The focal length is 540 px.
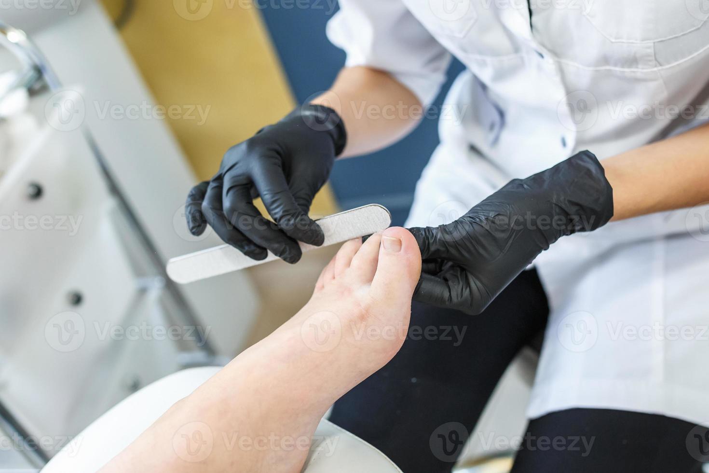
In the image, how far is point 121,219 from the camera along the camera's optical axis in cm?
107

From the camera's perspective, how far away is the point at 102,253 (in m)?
1.00

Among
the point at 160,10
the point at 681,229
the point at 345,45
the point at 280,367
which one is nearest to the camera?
the point at 280,367

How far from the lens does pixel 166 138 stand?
48.0 inches

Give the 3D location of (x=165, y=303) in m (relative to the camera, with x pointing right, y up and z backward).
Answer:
(-0.39, -0.14, -1.13)

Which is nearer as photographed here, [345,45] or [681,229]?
[681,229]

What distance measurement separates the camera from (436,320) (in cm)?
67

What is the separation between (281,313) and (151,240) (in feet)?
1.84

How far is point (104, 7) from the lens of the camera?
1.22m

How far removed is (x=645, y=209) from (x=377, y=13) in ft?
1.37

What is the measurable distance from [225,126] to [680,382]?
3.52 feet

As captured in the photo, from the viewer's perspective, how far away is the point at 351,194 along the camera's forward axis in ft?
4.40

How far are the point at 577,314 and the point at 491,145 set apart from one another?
0.83 feet

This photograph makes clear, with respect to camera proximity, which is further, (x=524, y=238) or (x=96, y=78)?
(x=96, y=78)

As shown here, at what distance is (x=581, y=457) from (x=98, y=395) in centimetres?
79

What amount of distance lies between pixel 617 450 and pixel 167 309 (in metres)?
0.88

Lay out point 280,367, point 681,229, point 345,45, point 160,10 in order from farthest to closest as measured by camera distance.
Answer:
point 160,10 > point 345,45 > point 681,229 > point 280,367

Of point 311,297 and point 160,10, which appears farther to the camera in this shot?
point 160,10

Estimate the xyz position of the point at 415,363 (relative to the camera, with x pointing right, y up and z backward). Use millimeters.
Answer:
(73, -152, -647)

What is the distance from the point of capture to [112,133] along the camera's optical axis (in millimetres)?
1085

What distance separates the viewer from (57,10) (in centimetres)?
97

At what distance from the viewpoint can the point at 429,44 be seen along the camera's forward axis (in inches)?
31.4

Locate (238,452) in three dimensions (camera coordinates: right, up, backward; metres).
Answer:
(-0.10, -0.19, -0.48)
